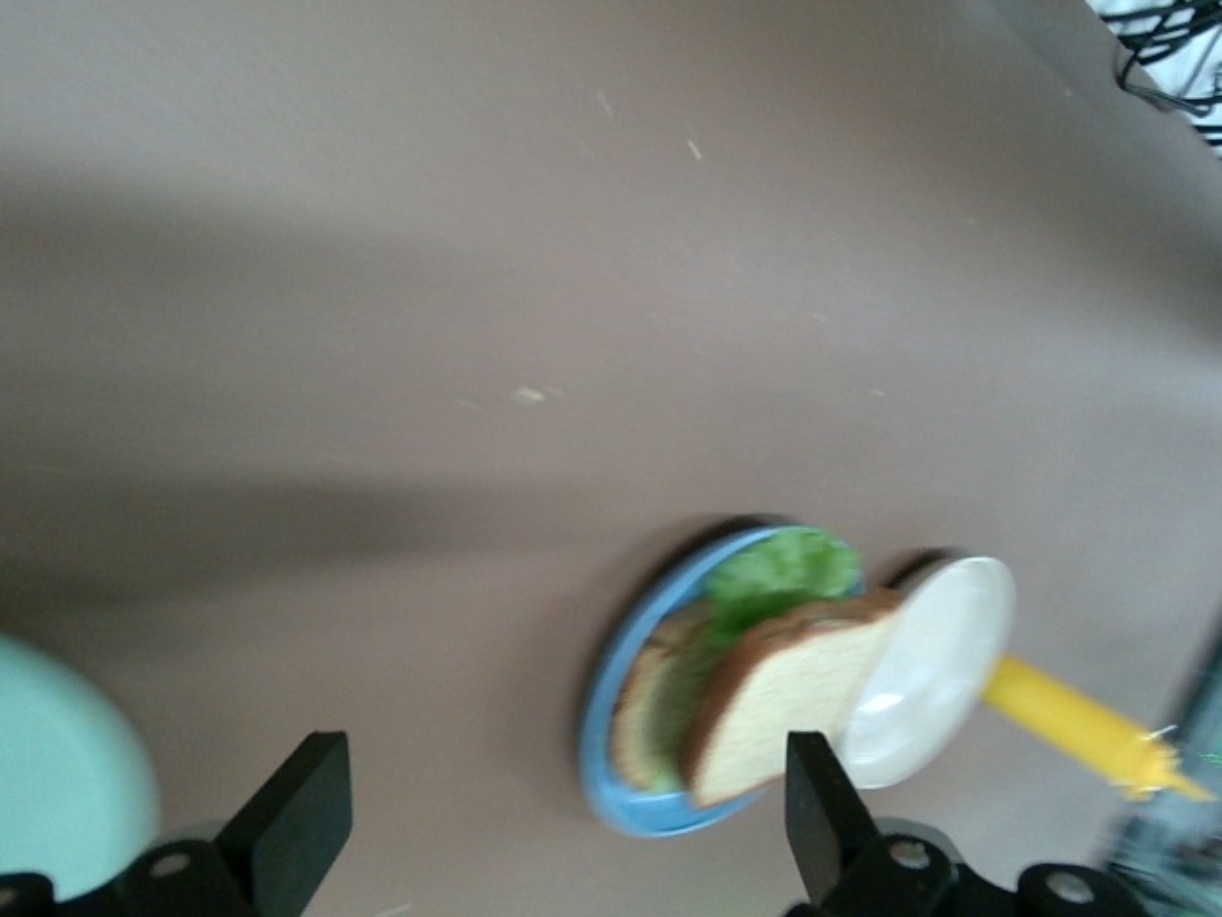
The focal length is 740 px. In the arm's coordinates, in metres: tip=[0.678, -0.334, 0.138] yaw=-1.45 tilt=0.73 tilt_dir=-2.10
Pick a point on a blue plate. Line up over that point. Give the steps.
Blue plate: pixel (642, 812)
Going straight down, the gripper lands at: (355, 487)
Error right in the image ≈ 0.112 m
Error up in the image ≈ -0.246 m
Image right, in the arm's axes = (cos(yaw), sin(yaw)) = (cos(-1.45), sin(-1.45)) = (0.121, -0.993)
Image up, in the arm's axes = (-sin(yaw), cos(yaw)) = (0.993, 0.121)
Move = error right · image right + error up · image up = 0.112 · (0.121, -0.993) + (-0.246) · (0.993, 0.121) = (-0.231, -0.141) m
Goal = tip + move = (0.678, -0.334) + (-0.231, -0.141) = (0.447, -0.475) m
Distance to move = √((-0.231)² + (-0.141)²) = 0.271 m
Lined up already (within 0.02 m)? 0.271 ≥ 0.02, so no
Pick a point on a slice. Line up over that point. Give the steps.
Slice: pixel (795, 673)
Going straight down, the gripper lands at: (355, 487)
Error right in the image ≈ 0.189 m
Error up in the image ≈ -0.155 m
Image right, in the arm's axes = (cos(yaw), sin(yaw)) = (cos(-1.45), sin(-1.45)) = (0.121, -0.993)
Image up, in the arm's axes = (-sin(yaw), cos(yaw)) = (0.993, 0.121)
Move = error right · image right + error up · image up = 0.189 · (0.121, -0.993) + (-0.155) · (0.993, 0.121) = (-0.131, -0.206) m
Goal = tip + move = (0.678, -0.334) + (-0.131, -0.206) = (0.547, -0.540) m
Distance to move = √((-0.131)² + (-0.206)²) = 0.244 m
Lined up already (within 0.02 m)? 0.244 ≥ 0.02, so no
